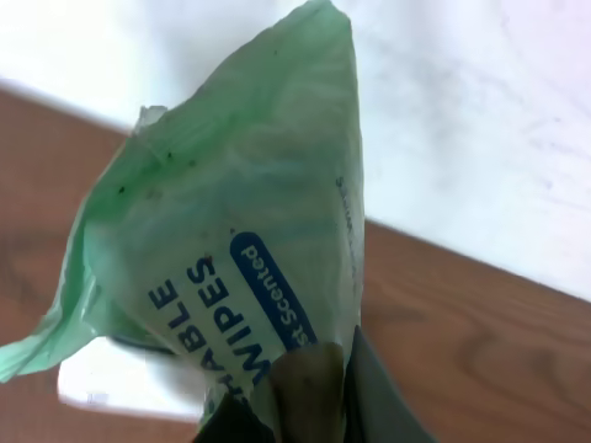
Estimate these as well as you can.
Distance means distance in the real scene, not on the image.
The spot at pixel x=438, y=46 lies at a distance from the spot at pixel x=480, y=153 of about 8.4cm.
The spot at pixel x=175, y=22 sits 19.3cm from the camera.
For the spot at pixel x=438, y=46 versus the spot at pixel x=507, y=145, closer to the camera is the spot at pixel x=438, y=46.
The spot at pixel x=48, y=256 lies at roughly 23.6cm from the camera.
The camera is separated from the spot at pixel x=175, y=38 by 20.1cm.
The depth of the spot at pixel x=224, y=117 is 9.1cm.
